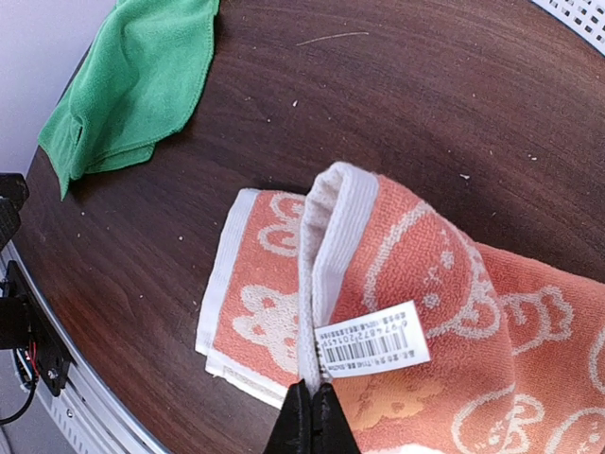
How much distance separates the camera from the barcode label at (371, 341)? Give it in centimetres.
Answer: 7.6 cm or so.
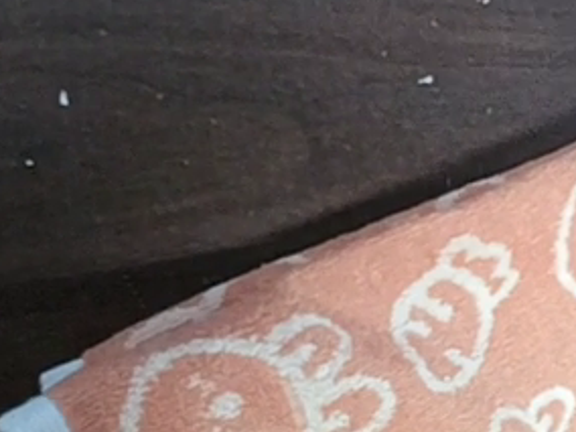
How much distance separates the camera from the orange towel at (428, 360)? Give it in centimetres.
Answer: 19.0 cm or so.
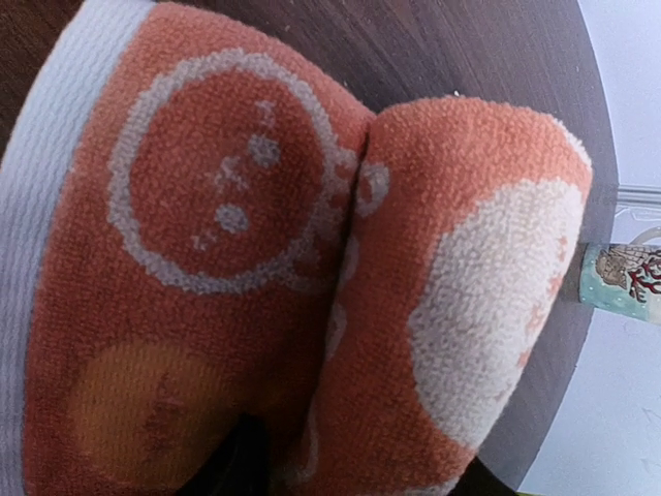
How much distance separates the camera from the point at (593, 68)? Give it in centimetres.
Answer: 36.8 cm or so.
